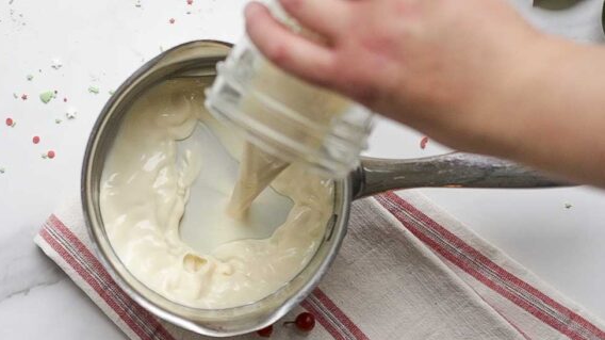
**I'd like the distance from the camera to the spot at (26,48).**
32.4 in.

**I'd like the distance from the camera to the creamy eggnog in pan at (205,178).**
31.8 in.

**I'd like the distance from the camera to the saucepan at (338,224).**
29.9 in.

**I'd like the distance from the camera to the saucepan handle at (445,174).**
29.4 in.

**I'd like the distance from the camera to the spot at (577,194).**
31.7 in.

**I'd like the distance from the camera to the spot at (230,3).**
32.1 in.

